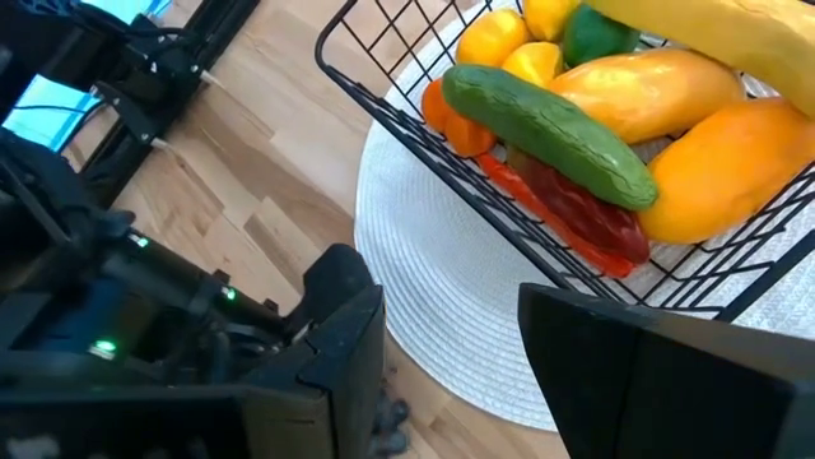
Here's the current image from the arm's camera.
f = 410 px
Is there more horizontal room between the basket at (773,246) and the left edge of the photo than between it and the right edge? yes
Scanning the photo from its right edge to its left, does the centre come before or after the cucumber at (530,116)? after
